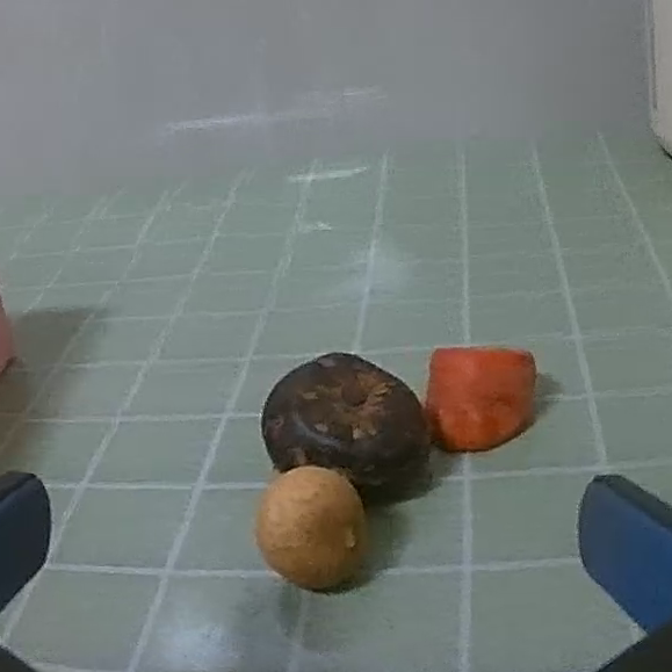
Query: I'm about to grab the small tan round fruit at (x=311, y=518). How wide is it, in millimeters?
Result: ~25 mm
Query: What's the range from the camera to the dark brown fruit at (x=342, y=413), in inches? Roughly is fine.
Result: ~8 in
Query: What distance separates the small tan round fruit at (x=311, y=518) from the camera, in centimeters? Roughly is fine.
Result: ~18 cm
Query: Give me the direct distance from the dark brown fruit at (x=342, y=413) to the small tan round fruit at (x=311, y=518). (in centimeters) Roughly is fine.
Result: ~4 cm
